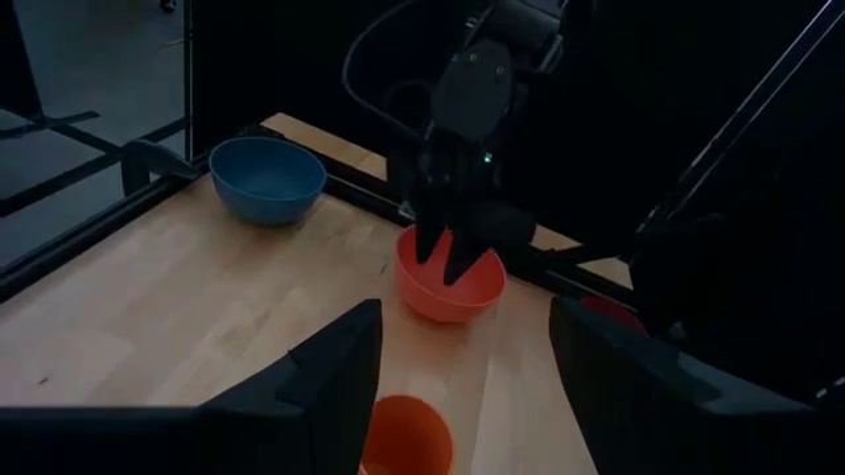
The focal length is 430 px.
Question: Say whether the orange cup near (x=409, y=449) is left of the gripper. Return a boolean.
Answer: true

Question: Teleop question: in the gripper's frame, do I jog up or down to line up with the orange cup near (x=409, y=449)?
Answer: down

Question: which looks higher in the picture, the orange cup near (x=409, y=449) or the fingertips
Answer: the fingertips

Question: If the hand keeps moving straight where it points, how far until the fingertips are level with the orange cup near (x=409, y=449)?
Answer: 0.184 m

